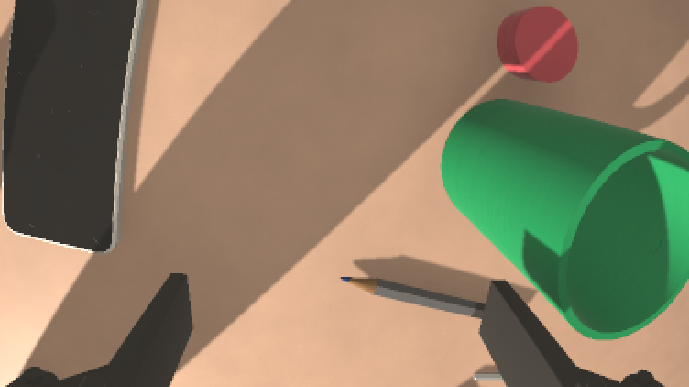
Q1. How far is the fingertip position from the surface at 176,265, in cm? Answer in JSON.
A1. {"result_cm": 12.9}

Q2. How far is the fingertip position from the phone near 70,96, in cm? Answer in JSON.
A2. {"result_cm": 16.5}

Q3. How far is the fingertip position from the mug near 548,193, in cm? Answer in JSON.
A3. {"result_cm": 7.2}

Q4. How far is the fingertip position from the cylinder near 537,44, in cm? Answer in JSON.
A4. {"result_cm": 15.1}

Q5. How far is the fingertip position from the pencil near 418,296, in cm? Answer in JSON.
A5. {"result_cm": 11.2}

